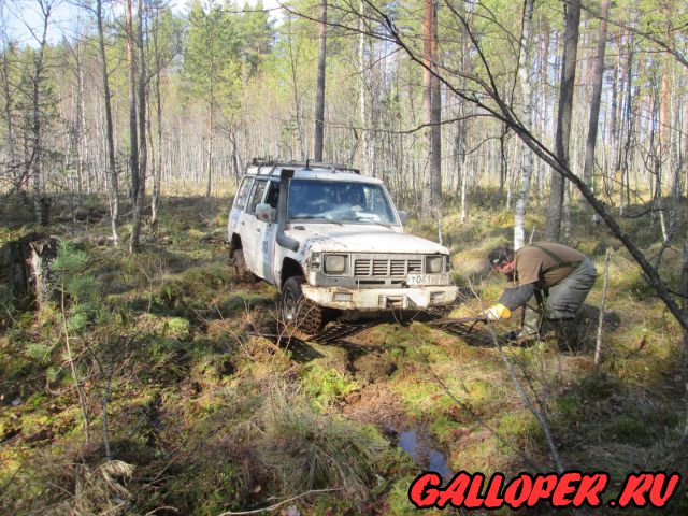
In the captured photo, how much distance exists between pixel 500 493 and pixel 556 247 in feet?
10.2

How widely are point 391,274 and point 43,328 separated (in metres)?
3.74

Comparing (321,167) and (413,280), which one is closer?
(413,280)

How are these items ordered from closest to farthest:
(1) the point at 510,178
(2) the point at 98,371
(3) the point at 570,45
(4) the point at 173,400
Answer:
1. (2) the point at 98,371
2. (4) the point at 173,400
3. (3) the point at 570,45
4. (1) the point at 510,178

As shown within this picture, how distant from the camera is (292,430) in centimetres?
332

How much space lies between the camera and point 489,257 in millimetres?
5129

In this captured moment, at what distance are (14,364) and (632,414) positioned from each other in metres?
5.38

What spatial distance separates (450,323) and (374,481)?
7.18ft

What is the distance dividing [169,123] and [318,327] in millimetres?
45479

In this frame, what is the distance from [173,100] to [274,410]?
44918 mm

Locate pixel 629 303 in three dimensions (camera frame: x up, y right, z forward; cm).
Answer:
(-67, 417, 665)

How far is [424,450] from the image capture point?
11.8 ft

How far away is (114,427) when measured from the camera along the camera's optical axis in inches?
131

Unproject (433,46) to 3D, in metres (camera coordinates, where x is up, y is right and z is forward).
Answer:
(6.04, 2.57, 13.02)

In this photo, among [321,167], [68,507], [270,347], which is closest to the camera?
[68,507]

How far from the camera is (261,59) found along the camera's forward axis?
36656 millimetres

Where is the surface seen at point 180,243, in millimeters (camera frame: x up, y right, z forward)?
(385, -4346, 12062)

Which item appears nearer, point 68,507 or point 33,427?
point 68,507

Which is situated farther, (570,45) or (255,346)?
(570,45)

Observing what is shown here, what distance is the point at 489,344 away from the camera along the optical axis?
5.46 m

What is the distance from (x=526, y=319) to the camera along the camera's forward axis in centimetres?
578

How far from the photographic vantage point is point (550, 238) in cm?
902

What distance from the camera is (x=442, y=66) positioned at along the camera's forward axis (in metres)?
1.39
